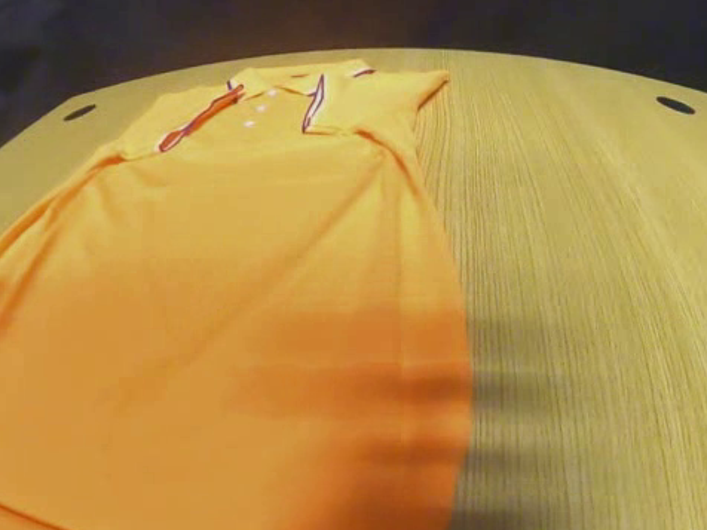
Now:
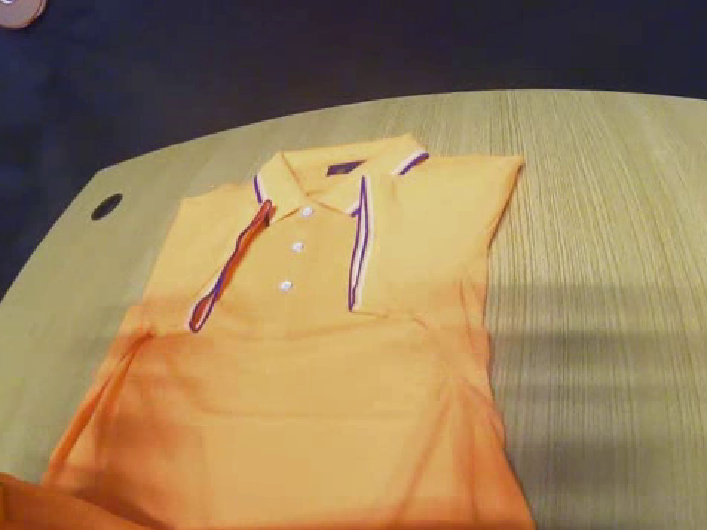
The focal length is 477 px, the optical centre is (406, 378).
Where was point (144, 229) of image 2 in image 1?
[112, 122]
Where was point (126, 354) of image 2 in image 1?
[94, 169]
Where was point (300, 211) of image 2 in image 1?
[266, 93]
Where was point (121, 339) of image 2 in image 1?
[91, 161]
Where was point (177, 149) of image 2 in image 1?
[151, 79]
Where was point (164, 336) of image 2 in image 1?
[131, 158]
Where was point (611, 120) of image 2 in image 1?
[523, 70]
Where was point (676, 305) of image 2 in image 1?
[568, 147]
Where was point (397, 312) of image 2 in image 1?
[345, 129]
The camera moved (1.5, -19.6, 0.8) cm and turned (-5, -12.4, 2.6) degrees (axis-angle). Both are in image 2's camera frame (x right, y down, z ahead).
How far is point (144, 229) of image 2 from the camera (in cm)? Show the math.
In image 1: (112, 122)
Lens distortion: too large to triangulate
Depth ≈ 43.8 cm
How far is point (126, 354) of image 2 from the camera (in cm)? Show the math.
In image 1: (94, 169)
Lens distortion: too large to triangulate
Depth ≈ 33.2 cm
